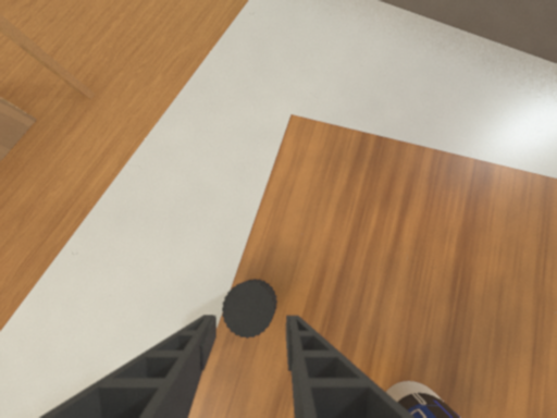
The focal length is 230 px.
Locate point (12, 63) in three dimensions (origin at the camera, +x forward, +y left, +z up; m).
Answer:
(1.447, 1.648, 0.900)

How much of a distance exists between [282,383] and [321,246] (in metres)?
0.103

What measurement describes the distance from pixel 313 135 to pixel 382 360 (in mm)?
185

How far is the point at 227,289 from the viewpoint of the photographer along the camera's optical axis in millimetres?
186

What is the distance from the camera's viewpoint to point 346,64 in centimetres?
22.6

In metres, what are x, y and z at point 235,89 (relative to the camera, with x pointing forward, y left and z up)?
(0.228, 0.042, 0.116)

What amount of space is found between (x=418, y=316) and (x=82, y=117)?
5.830 feet

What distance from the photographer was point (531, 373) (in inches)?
6.30

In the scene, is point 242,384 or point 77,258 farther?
point 77,258

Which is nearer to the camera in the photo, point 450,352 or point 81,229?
point 450,352

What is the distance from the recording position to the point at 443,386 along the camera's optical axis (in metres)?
0.162

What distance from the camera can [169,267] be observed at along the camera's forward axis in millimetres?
193

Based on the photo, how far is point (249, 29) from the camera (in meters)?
0.243

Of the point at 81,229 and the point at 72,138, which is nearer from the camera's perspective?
the point at 81,229

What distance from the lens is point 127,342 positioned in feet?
0.599

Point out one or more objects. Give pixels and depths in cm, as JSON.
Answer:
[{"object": "cap", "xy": [249, 308], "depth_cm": 15.4}]

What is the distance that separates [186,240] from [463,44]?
12.35 inches

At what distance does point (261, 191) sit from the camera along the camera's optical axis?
0.203m
